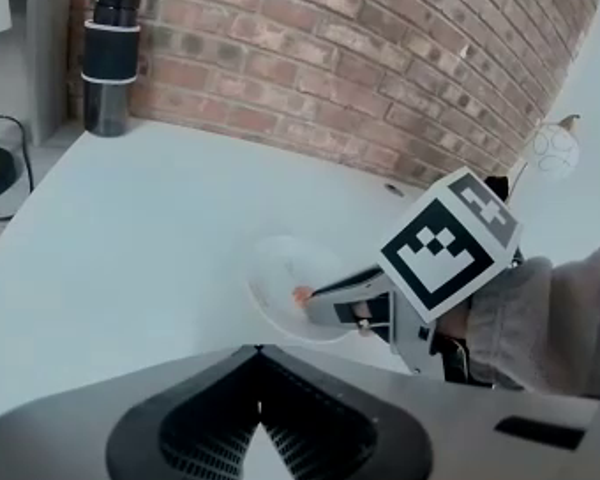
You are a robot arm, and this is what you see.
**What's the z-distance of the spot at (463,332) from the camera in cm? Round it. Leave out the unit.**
17

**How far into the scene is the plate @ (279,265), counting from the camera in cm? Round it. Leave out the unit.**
32

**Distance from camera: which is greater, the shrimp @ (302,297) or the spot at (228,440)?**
shrimp @ (302,297)

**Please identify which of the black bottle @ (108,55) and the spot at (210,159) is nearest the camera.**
black bottle @ (108,55)

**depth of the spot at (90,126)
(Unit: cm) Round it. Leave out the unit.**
34

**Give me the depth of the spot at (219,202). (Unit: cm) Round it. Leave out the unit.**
37

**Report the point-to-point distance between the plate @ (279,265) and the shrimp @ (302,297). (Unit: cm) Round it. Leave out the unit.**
5

